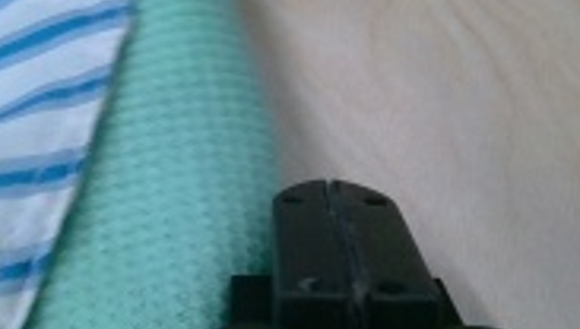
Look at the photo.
Q1. Where in the image can you see a green cloth?
A1. (172, 188)

Q2. In three-dimensional space, how far apart are pixel (324, 162) and pixel (49, 45)? Give it in centimeters. Number only.
A2. 5.8

Q3. Distance of pixel (400, 17) from the lens? Give it in centimeters. Number only.
A3. 14.9

